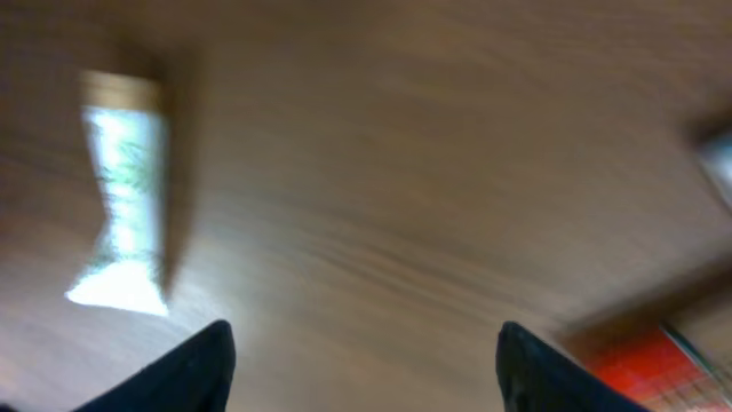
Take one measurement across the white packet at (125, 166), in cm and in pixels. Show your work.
Real span ≈ 20.4 cm
Edges: (115, 307), (133, 77)
Span in the image = √((133 − 115)² + (307 − 77)²) = 231 px
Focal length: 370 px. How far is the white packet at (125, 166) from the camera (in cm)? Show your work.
Distance = focal length × real span ÷ span in the image = 370 × 20.4 ÷ 231 = 32.7 cm
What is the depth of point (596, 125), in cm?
22.1
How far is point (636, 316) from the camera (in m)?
0.226
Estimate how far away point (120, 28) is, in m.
0.333
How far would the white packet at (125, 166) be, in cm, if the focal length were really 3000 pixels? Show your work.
Distance = focal length × real span ÷ span in the image = 3000 × 20.4 ÷ 231 = 264.9 cm
